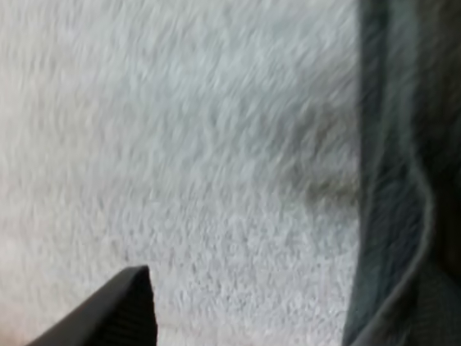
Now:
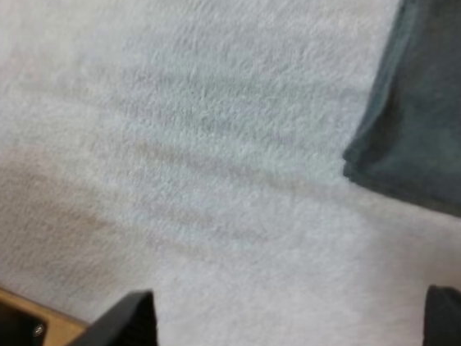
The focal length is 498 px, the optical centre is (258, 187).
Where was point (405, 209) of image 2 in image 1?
out of view
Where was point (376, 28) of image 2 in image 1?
[322, 76]
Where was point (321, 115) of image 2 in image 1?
[273, 262]
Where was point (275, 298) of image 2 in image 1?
out of view
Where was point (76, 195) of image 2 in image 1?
out of view
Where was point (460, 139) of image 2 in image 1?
out of view
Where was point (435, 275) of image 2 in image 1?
out of view
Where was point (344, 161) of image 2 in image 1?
out of view
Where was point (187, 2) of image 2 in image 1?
out of view
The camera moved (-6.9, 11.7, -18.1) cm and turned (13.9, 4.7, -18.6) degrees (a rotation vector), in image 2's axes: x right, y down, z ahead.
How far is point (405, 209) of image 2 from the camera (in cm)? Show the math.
Same point in image 1: out of view, so can't triangulate
Estimated depth ≈ 31.1 cm
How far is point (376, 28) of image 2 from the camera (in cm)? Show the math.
Same point in image 1: (322, 76)
Lens distortion: small
With the camera's turn undone = (322, 76) rotated by (-13.9, -4.7, 18.6) degrees = (292, 216)
Disparity in y = 216 − 28 = 188 px
Pixels from centre = 216 − 187 = 29 px
Depth = (focal length × move down − pixels from centre × move ahead) ÷ disparity = (498 × 11.7 − 29 × (-18.1)) ÷ 188 = (5826.6 − (-524.9)) ÷ 188 = 6351.5 ÷ 188 = 33.8 cm
